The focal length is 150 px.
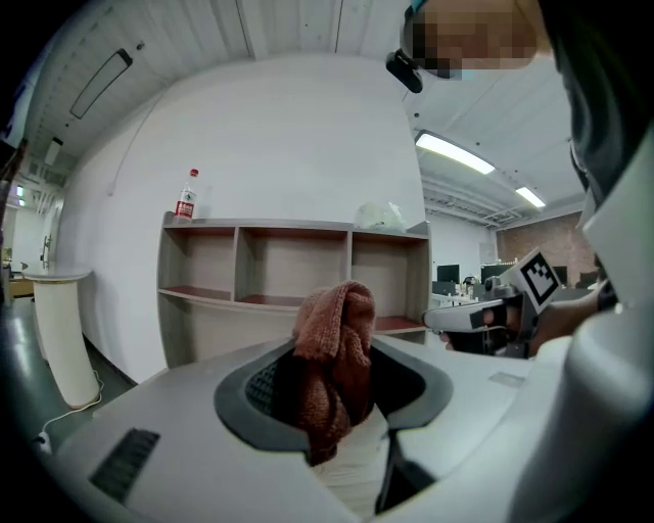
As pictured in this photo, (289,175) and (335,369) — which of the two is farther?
(289,175)

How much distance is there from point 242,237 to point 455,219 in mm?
4300

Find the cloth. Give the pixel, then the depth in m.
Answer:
[332, 346], 0.082 m

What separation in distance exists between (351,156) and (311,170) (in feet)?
0.572

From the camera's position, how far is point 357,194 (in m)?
0.539

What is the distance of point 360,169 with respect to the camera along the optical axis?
0.548m

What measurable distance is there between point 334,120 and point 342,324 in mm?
825

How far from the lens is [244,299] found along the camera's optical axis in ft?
1.336

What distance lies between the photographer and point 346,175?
54.1cm

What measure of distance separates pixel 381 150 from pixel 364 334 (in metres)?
0.734

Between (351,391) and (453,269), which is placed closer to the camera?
(351,391)

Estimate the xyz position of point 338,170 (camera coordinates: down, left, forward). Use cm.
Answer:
(-34.9, -4.1, 54.0)

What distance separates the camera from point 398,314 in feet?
1.730

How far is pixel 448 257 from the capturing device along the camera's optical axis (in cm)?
294.6

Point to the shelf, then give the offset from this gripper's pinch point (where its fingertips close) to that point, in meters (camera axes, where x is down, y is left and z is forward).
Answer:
(290, 300), offset (0.068, 0.122, 0.344)

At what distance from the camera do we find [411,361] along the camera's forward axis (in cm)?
6.4

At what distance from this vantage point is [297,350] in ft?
0.278

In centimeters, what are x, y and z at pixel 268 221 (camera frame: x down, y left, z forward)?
(-10.9, 16.3, 39.7)
